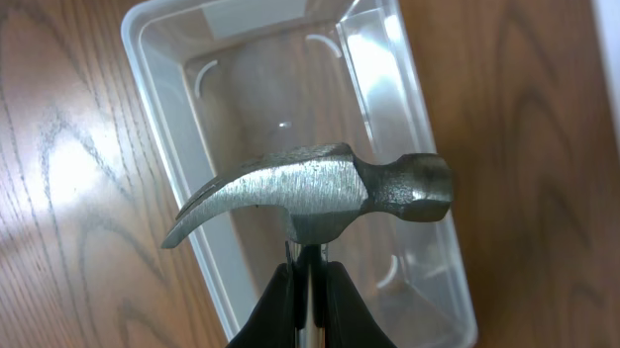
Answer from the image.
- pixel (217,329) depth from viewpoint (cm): 33.1
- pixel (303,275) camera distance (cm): 8.6
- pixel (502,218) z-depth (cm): 36.8
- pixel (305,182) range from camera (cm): 7.2
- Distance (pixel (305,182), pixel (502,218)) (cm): 37.2
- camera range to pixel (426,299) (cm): 33.5
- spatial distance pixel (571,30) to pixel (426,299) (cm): 33.8
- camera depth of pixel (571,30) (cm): 35.7
